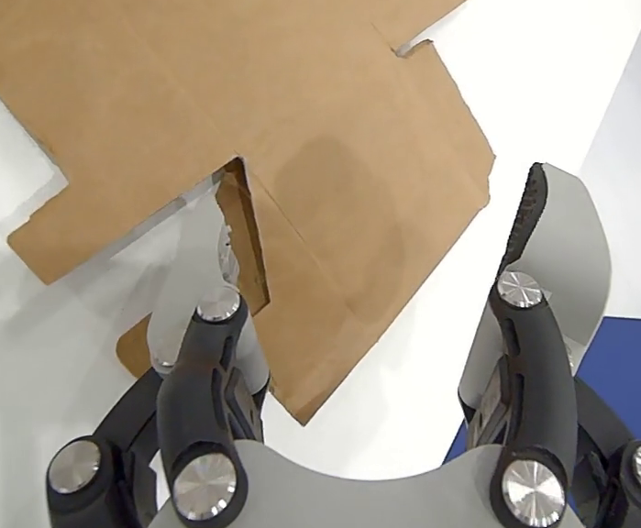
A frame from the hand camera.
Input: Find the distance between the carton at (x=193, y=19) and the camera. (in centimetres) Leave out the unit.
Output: 15.1
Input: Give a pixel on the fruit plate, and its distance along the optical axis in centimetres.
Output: Not in the image
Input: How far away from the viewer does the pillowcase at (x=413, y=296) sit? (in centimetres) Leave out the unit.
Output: No pillowcase in view
